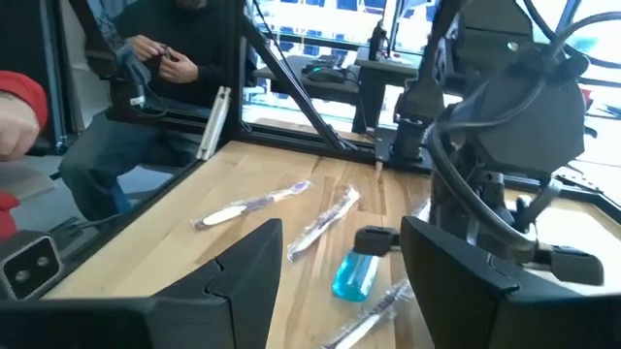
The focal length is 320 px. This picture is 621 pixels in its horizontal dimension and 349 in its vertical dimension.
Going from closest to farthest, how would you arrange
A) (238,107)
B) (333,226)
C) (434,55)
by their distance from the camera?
(333,226)
(434,55)
(238,107)

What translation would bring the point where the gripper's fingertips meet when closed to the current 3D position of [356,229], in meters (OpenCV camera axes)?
(0.043, 0.056, 0.314)

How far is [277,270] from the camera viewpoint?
0.095 metres

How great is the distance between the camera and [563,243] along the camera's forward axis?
45.0cm

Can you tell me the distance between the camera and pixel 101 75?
0.621m

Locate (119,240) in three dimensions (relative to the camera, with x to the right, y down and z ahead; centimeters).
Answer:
(-22.1, 7.5, 34.8)

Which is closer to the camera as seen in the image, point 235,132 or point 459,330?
point 459,330

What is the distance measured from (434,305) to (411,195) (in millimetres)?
463

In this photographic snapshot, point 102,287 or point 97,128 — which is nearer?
point 102,287

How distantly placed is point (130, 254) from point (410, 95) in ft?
1.586

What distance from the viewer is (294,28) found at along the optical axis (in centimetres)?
350.5

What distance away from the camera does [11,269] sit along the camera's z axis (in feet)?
0.800

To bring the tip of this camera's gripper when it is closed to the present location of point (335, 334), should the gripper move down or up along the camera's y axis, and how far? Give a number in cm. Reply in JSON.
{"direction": "down", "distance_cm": 12.4}

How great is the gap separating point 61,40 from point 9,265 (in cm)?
253.9

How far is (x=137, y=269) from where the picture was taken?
1.032ft

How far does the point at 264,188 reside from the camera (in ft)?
1.604

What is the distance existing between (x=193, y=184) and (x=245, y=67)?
0.259 metres

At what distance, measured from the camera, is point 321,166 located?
586 millimetres

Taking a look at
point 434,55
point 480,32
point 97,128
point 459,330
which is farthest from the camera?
point 97,128

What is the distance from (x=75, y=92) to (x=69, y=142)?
0.368 m

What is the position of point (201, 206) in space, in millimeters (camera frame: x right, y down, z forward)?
(-157, 44, 426)

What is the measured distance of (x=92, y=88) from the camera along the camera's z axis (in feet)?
7.497

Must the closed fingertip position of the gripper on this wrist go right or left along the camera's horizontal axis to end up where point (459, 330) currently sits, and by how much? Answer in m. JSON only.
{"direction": "right", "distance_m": 0.022}

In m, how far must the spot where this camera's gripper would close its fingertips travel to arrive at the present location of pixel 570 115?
0.187

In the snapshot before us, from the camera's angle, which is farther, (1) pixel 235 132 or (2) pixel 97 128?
(2) pixel 97 128

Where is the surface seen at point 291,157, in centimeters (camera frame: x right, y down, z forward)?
(-4.9, -3.1, 60.5)

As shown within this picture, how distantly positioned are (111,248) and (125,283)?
0.193 feet
